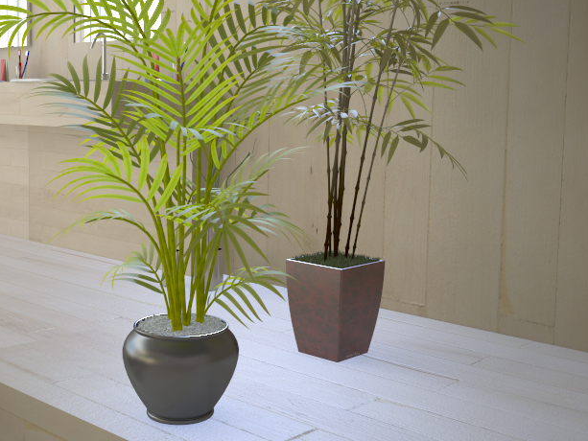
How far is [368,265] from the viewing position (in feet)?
7.74

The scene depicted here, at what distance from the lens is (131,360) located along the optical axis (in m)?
1.81

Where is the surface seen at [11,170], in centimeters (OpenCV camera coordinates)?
(-145, -26, 428)

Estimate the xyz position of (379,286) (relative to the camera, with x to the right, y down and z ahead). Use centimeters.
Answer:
(24, 18, 241)

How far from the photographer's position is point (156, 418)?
186cm

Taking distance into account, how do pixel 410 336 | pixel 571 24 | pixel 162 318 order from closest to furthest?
pixel 162 318 → pixel 571 24 → pixel 410 336

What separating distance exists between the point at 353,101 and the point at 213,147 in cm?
130

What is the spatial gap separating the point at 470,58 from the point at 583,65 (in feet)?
1.19

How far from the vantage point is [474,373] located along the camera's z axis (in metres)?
2.29

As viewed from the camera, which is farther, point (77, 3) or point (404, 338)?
point (404, 338)

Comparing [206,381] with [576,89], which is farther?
[576,89]

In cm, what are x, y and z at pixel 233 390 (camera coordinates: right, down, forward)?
(-15, 42, 209)

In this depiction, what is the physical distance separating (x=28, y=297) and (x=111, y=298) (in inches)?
11.6

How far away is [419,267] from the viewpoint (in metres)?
2.87

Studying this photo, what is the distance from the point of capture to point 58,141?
3975mm

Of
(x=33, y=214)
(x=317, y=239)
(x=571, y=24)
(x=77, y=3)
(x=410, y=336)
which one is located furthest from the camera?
(x=33, y=214)

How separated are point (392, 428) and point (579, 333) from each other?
0.90 metres

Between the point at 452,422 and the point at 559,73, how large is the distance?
3.69 feet

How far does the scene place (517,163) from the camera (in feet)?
8.56

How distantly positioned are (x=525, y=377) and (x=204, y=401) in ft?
2.98

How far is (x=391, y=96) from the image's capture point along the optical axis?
2561 mm

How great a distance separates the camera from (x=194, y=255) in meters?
1.84

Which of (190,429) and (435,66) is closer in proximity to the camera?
(190,429)
